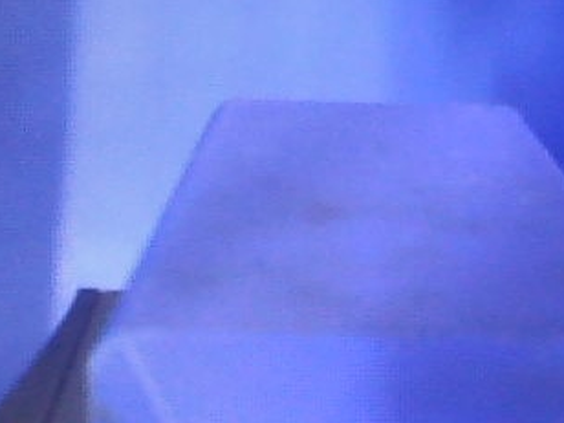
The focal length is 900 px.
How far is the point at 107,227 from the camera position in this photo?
1.087ft

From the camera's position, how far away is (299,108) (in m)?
0.117

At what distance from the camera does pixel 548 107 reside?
0.344 meters

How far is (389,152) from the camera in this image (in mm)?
106

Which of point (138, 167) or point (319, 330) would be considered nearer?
point (319, 330)

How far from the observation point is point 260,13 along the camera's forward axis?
351mm

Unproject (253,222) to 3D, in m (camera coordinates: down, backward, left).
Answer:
(0.001, -0.091, 0.003)

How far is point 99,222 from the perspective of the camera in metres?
0.332

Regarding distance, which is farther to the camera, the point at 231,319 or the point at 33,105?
the point at 33,105

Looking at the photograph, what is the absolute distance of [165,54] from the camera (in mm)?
349

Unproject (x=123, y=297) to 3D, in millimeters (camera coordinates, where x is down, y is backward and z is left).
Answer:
(7, -81, 13)

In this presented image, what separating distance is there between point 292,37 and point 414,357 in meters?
0.288

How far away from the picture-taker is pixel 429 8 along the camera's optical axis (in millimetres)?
352

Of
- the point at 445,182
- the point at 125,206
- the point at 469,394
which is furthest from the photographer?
the point at 125,206

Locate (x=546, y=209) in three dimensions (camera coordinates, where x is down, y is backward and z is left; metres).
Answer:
(0.000, -0.094, -0.028)

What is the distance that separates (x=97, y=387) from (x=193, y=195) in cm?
3.0

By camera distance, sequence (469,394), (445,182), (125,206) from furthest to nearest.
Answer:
(125,206) > (445,182) > (469,394)

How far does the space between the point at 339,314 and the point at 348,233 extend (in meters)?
0.015

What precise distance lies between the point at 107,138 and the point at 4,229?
0.049 meters

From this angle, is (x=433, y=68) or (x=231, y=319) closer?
(x=231, y=319)

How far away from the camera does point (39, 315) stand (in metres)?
0.296

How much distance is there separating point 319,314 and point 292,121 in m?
0.042

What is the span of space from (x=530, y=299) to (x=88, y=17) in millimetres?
301
